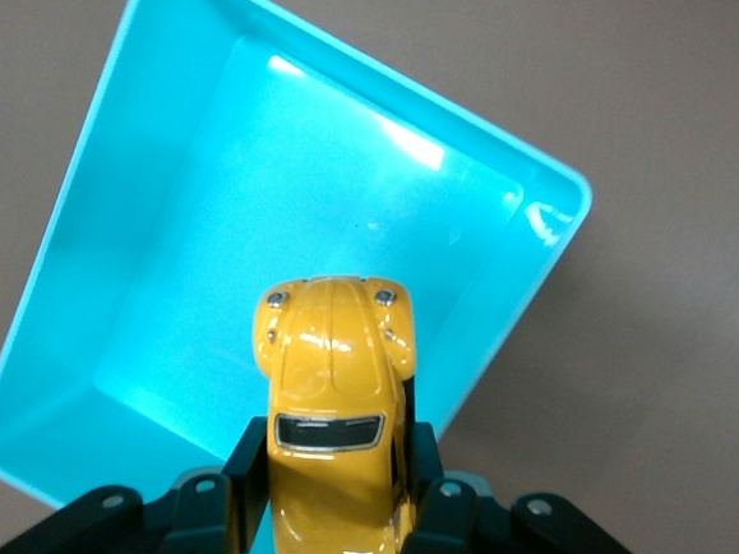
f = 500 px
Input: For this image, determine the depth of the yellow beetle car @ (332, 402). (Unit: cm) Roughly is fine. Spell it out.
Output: thirteen centimetres
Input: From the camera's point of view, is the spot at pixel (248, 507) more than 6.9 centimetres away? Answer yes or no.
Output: yes
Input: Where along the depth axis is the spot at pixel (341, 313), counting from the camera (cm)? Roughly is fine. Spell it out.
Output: fourteen centimetres
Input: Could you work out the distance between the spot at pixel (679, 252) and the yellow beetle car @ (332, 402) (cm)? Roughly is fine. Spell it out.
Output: thirty centimetres
